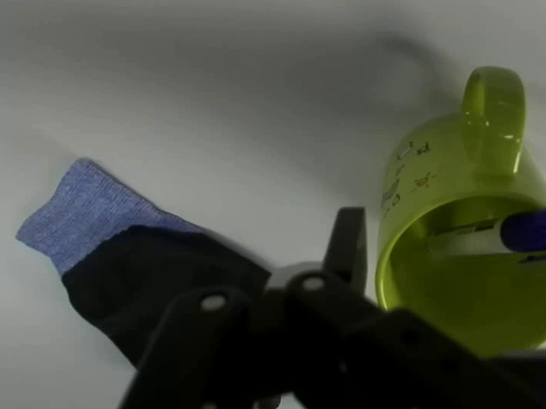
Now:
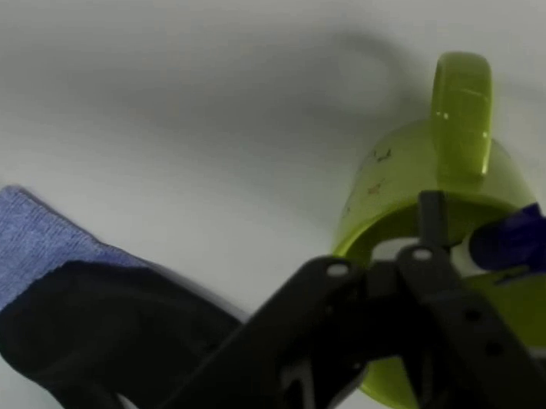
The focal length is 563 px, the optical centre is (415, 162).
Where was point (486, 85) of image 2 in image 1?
[520, 99]
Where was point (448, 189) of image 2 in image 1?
[482, 186]
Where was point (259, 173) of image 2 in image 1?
[305, 154]
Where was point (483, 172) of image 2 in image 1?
[514, 172]
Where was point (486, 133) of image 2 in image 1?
[519, 139]
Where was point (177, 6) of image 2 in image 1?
[240, 7]
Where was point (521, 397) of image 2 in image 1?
on the gripper
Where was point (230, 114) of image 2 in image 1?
[282, 103]
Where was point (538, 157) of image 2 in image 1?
out of view
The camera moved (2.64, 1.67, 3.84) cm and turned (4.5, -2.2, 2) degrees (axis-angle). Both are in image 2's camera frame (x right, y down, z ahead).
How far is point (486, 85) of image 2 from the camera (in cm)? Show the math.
In image 1: (520, 99)
Lens distortion: small
Corrected for the turn = (520, 99) rotated by (-4.5, 2.2, -2) degrees = (540, 139)
Shift in x = 540 - 486 = 54 px
Pixels from centre = 540 - 415 = 125 px
Depth = (focal length · move right - pixels from centre · move ahead) / shift = (563 · 2.64 - 125 · 3.84) / 54 = (1486.32 - 480) / 54 = 1006.32 / 54 = 18.6 cm
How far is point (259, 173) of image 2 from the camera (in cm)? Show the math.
In image 1: (305, 154)
Lens distortion: small
Corrected for the turn = (305, 154) rotated by (-4.5, 2.2, -2) degrees = (328, 202)
Shift in x = 328 - 259 = 69 px
Pixels from centre = 328 - 415 = -87 px
Depth = (focal length · move right - pixels from centre · move ahead) / shift = (563 · 2.64 - (-87) · 3.84) / 69 = (1486.32 - (-334.08)) / 69 = 1820.4 / 69 = 26.4 cm
